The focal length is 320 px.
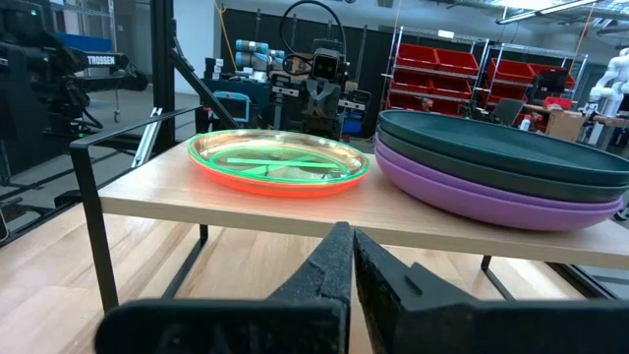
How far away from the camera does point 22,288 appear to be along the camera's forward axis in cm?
30.5

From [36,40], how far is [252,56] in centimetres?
211.4

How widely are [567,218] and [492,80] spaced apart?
4102 millimetres

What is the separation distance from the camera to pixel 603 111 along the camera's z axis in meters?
2.629

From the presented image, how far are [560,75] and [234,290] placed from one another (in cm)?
441.2

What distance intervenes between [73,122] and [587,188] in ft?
2.968

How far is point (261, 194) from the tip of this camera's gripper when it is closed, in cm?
12.5

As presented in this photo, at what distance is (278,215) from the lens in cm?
20.1

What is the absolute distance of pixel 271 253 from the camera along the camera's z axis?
41.5 cm

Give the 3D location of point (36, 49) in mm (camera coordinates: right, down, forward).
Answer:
(-531, -247, 605)

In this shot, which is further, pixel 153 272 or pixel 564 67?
pixel 564 67

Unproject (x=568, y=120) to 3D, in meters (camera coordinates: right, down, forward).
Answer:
(2.251, -0.517, 2.803)

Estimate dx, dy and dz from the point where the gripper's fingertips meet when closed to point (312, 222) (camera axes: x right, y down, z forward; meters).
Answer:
(-0.012, 0.009, 0.091)

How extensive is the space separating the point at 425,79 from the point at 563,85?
4.861ft

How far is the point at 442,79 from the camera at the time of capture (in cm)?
373.0

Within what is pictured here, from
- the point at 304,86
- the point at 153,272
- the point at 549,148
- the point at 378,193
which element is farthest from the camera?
the point at 304,86

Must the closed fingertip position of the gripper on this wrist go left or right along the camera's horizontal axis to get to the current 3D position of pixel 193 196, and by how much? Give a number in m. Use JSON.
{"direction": "left", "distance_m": 0.091}

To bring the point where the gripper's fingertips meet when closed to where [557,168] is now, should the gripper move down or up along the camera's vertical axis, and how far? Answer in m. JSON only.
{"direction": "up", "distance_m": 0.024}

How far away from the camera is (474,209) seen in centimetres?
21.0

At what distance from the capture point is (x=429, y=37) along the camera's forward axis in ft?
12.632

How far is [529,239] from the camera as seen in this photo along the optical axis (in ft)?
0.690

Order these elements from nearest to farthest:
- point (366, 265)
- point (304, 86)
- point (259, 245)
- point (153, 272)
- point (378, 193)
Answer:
point (366, 265), point (378, 193), point (153, 272), point (259, 245), point (304, 86)

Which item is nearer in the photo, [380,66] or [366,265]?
[366,265]

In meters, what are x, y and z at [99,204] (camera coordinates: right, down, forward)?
(-0.131, 0.015, 0.194)

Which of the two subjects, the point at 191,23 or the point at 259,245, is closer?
the point at 259,245

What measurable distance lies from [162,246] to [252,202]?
0.247 meters

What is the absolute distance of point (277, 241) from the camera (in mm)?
446
